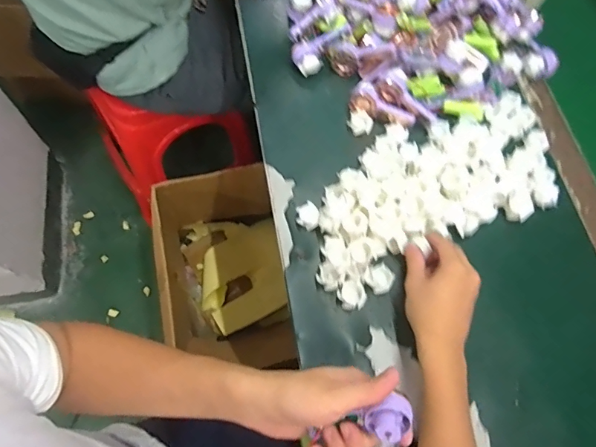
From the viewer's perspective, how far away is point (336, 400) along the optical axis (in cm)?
34.9

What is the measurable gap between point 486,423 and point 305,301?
0.773 ft

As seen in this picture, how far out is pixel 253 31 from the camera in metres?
0.74

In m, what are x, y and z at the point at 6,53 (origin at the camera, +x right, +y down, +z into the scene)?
(-0.857, -0.501, 1.277)

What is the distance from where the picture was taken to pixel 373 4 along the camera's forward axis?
63.0 cm

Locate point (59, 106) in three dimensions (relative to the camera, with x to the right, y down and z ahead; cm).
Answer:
(-76.3, -37.4, 139.0)

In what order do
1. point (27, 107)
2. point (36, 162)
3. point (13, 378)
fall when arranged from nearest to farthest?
point (13, 378)
point (36, 162)
point (27, 107)

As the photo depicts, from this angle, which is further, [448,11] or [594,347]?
[448,11]

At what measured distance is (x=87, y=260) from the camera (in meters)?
1.30

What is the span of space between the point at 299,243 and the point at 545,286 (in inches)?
11.64

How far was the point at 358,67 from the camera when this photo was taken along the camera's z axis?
63.7 centimetres

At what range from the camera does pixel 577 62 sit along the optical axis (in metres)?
0.99

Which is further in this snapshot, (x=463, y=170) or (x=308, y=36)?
(x=308, y=36)

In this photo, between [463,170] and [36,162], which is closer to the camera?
[463,170]

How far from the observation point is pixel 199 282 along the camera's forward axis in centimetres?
112.8

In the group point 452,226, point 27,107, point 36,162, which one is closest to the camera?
point 452,226

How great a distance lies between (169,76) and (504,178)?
619 mm

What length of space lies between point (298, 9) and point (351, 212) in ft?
1.17

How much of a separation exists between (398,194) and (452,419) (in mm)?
256

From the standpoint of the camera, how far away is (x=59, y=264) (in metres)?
1.30

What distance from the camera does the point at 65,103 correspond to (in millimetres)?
1379

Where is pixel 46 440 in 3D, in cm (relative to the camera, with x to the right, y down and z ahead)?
(-16.7, 14.4, 28.9)

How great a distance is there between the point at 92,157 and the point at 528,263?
51.23 inches
